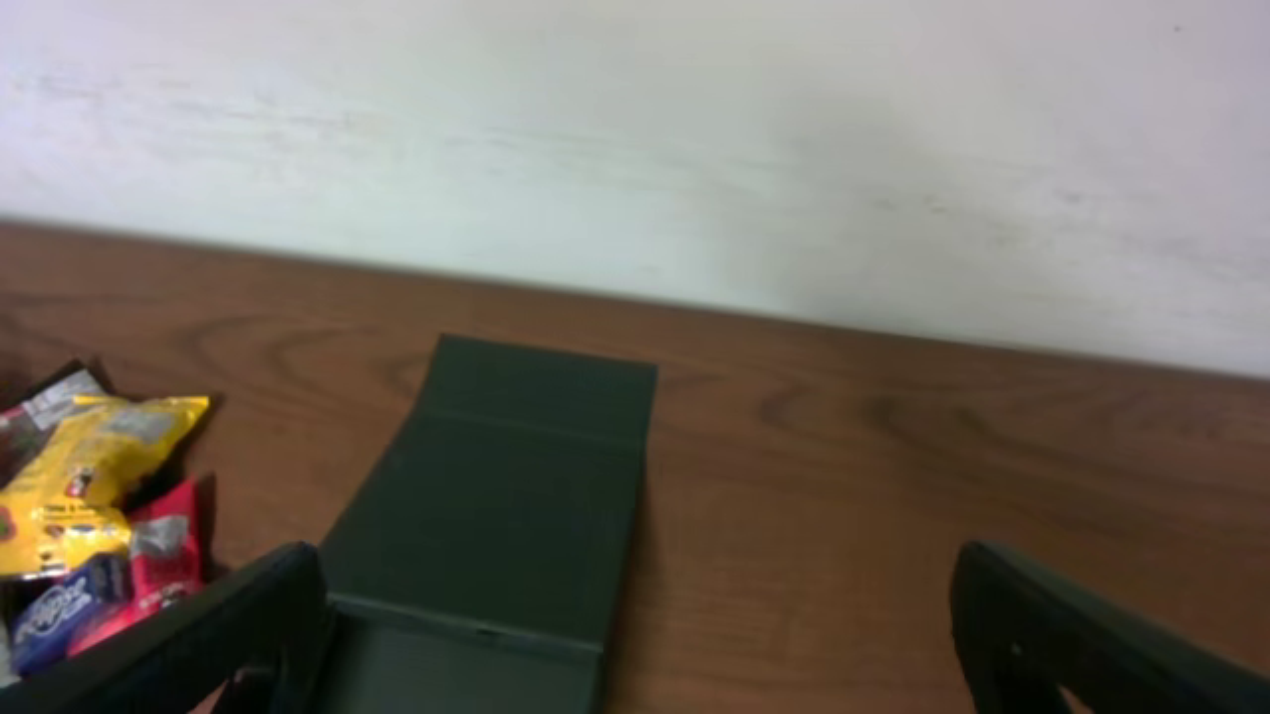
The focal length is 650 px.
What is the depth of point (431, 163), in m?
0.536
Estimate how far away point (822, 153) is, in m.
0.461
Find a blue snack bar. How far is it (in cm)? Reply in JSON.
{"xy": [94, 592], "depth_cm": 43.0}
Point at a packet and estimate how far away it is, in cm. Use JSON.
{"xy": [64, 524], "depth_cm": 44.5}
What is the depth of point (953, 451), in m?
0.530
